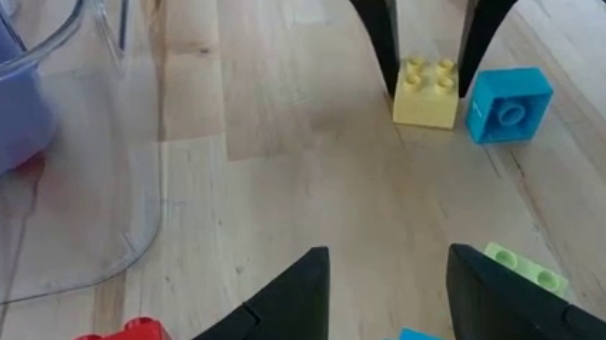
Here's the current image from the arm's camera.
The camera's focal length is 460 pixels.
1. If the yellow block @ <426, 99> were slid sideways to the nearer side edge of the photo, which edge would it reach, left or right?
A. right B. left
A
2. To get the yellow block @ <426, 99> more centred, should the arm rotate the camera a bit right?
A. no B. yes
B
